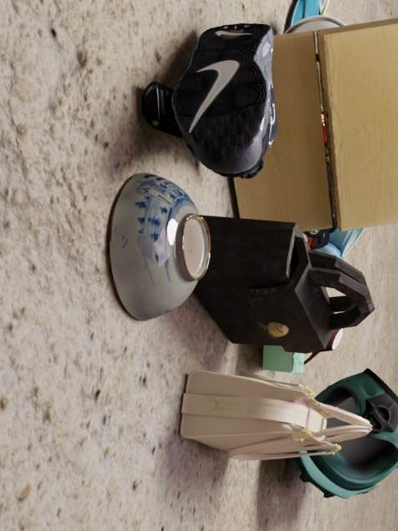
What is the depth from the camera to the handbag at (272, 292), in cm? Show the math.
Opposite edges: (193, 292), (369, 292)
Actual size parallel to the image plane: about 20.7 cm
Size in pixels = 369 - 193 = 176 px
Focal length: about 760 px
Distance from the camera = focal length * actual size / size in pixels = 760 * 20.7 / 176 = 89.4 cm
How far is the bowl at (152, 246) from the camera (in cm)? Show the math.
Opposite edges: (149, 173), (149, 320)
Actual size parallel to the image plane: about 14.5 cm
Size in pixels = 320 - 173 = 147 px
Distance from the camera = focal length * actual size / size in pixels = 760 * 14.5 / 147 = 75.0 cm
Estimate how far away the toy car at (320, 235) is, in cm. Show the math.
Opposite edges: (328, 145), (307, 244)
Actual size parallel to the image plane: about 15.4 cm
Size in pixels = sqrt((328 - 307)^2 + (244 - 145)^2) = 101 px
Distance from the camera = focal length * actual size / size in pixels = 760 * 15.4 / 101 = 115.9 cm
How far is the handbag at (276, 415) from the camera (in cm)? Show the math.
Opposite edges: (180, 405), (373, 428)
Actual size parallel to the image plane: about 22.9 cm
Size in pixels = sqrt((373 - 180)^2 + (428 - 405)^2) = 194 px
Distance from the camera = focal length * actual size / size in pixels = 760 * 22.9 / 194 = 89.7 cm
